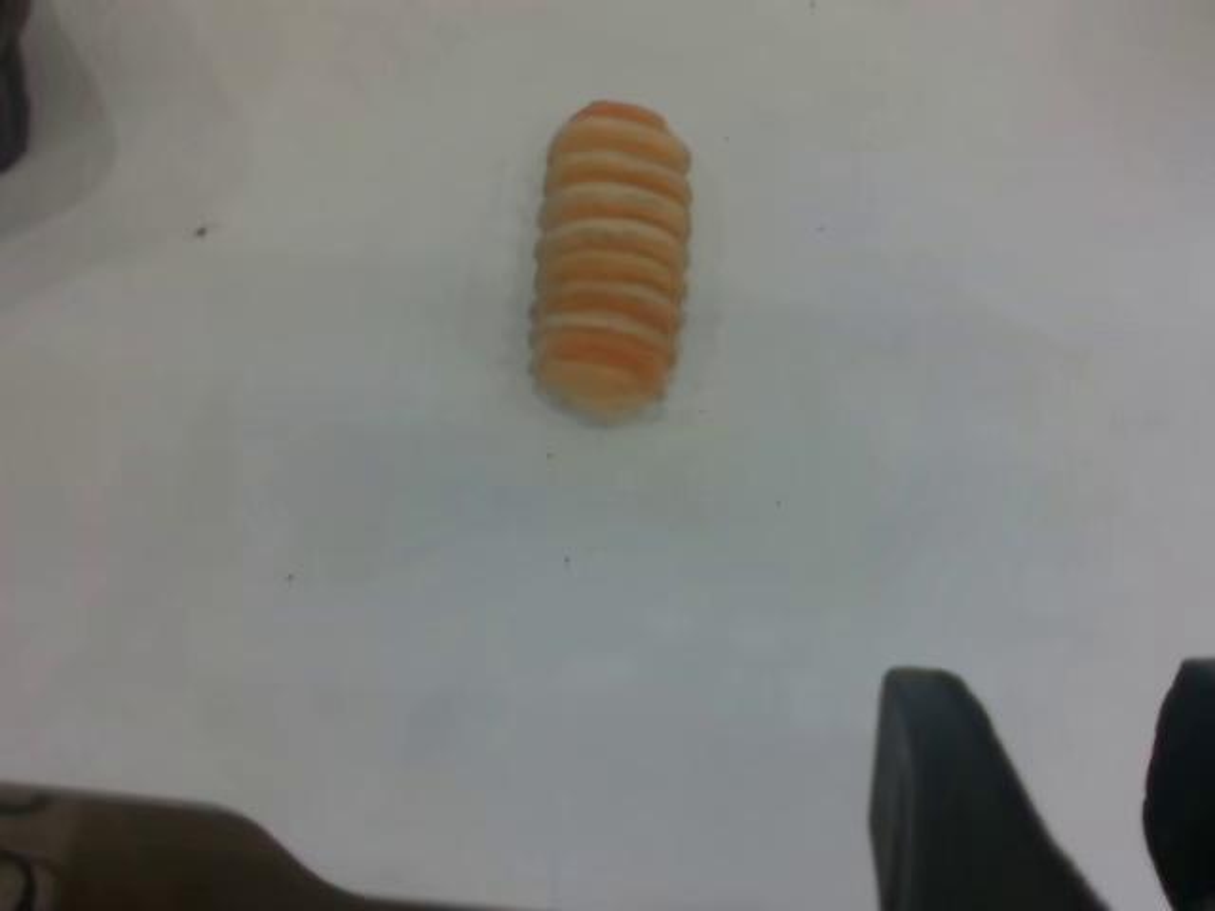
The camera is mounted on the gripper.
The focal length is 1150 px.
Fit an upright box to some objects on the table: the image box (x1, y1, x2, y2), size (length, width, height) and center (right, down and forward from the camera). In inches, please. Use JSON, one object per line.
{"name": "orange ridged bread roll", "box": [532, 101, 691, 419], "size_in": [5.6, 2.4, 1.6], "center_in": [0.1, -3.2, 19.1]}

